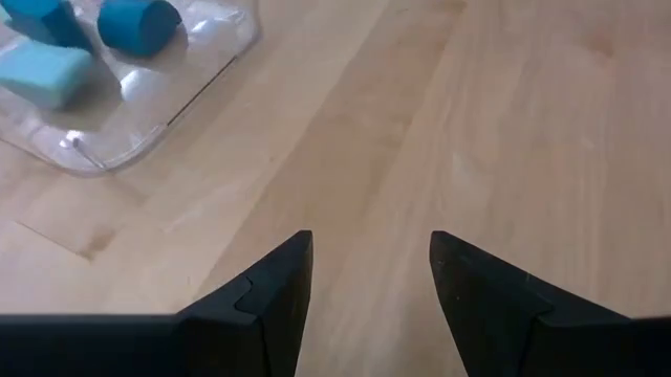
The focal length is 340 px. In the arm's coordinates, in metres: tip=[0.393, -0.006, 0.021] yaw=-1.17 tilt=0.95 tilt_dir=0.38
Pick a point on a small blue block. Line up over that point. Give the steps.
Small blue block: pixel (43, 20)
Spot straight below the gripper: (362, 279)
Error right in the image: about -0.166 m
Error up in the image: about 0.130 m
Image right, in the arm's axes = (cos(yaw), sin(yaw)) = (cos(-1.17), sin(-1.17)) = (0.390, -0.921)
Image up, in the arm's axes = (-sin(yaw), cos(yaw)) = (0.921, 0.390)
Move = error right * image right + error up * image up = -0.166 * (0.390, -0.921) + 0.130 * (0.921, 0.390) = (0.055, 0.204) m
New position = tip + move = (0.393, -0.006) + (0.055, 0.204) = (0.448, 0.198) m
Distance to move = sqrt(0.055^2 + 0.204^2) = 0.211 m
Lined up before the move (within 0.02 m)? 0.211 >= 0.02, so no
